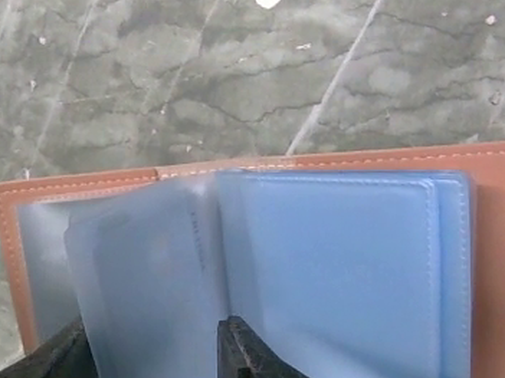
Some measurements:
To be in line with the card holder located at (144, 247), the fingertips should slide 0.7 cm to the left.
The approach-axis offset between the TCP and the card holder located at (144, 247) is 1.7 cm.
